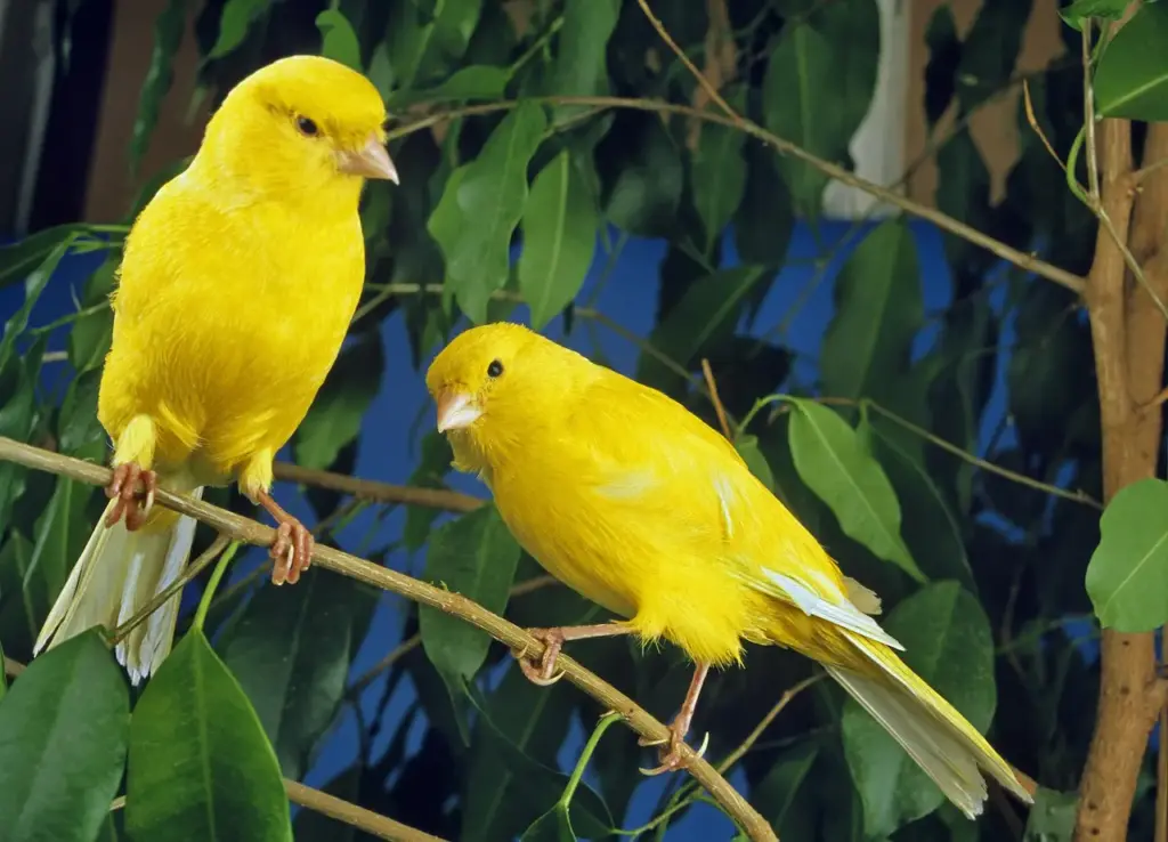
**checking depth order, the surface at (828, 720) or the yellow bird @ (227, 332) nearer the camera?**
yellow bird @ (227, 332)

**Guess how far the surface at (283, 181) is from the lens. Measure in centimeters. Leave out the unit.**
30.8

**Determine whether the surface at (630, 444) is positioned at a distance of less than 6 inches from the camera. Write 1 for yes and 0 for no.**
0

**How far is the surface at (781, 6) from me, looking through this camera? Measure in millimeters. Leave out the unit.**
386

